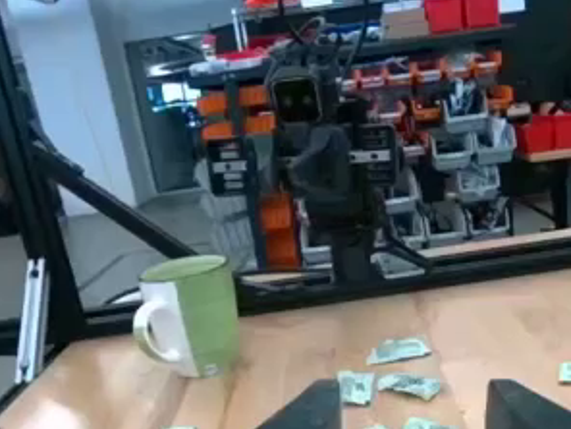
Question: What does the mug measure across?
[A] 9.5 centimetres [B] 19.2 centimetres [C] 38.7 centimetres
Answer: [A] 9.5 centimetres

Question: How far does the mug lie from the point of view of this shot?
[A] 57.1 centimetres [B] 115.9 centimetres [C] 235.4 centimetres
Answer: [A] 57.1 centimetres

